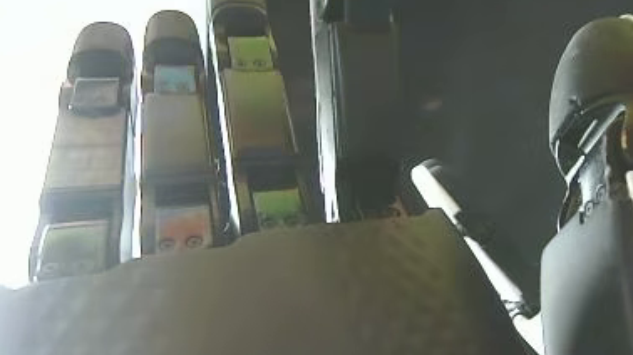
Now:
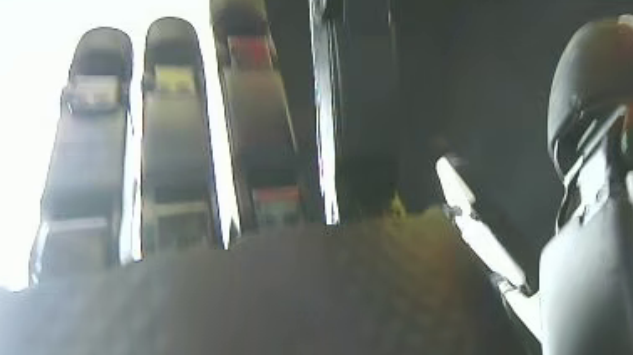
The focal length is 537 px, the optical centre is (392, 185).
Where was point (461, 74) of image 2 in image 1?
[447, 45]
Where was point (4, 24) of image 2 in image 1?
out of view
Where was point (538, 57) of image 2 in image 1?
[530, 22]
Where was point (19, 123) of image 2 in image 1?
out of view
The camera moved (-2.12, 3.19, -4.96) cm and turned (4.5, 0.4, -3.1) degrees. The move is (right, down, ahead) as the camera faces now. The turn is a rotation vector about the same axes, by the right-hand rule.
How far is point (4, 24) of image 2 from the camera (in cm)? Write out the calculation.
Match in image 1: out of view, so can't triangulate
Estimated depth: about 35.9 cm
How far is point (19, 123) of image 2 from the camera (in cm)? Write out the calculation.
Match in image 1: out of view, so can't triangulate
Estimated depth: about 38.0 cm
